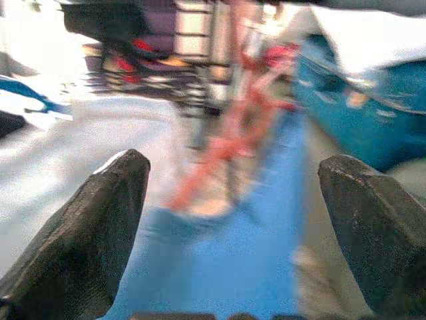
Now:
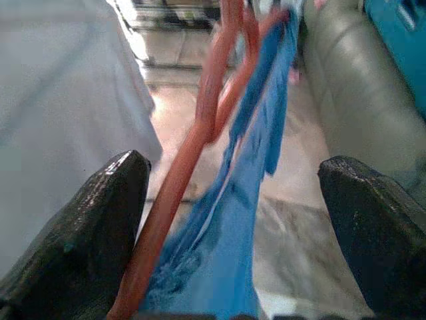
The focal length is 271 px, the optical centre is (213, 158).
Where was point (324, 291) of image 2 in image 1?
out of view
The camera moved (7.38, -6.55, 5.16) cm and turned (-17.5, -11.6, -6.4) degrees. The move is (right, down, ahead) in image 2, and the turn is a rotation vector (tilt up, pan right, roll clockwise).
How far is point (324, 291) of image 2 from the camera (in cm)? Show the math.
Same point in image 1: out of view, so can't triangulate
Depth: about 77.3 cm
